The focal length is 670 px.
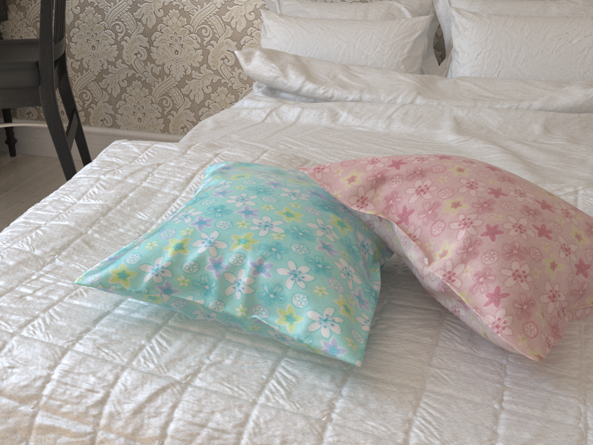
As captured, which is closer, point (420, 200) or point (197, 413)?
point (197, 413)

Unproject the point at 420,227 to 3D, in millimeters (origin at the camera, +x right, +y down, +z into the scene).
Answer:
(154, 5, 846)

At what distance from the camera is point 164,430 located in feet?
2.42

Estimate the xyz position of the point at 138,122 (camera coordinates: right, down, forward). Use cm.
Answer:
(-65, -40, 268)

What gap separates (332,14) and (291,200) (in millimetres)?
1366

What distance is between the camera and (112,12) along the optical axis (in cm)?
250

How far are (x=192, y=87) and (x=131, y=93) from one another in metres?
0.28

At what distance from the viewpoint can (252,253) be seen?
0.82 meters

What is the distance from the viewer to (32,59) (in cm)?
204

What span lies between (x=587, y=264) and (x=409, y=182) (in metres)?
0.24

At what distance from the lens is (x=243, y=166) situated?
3.45 feet

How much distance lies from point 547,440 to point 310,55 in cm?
149

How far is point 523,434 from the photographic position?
2.30ft

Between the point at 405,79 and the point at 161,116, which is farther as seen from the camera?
the point at 161,116

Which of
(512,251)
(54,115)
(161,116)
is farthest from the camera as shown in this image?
(161,116)

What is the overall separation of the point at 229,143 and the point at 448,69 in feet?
2.67

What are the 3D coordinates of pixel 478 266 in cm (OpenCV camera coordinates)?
(21, 5, 78)

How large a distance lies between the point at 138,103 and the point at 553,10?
1.57 meters

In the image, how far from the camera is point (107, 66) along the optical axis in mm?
2613

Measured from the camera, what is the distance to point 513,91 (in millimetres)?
1730

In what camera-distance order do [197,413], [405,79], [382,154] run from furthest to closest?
[405,79] > [382,154] > [197,413]

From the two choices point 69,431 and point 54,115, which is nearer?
point 69,431

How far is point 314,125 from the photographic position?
1690 mm
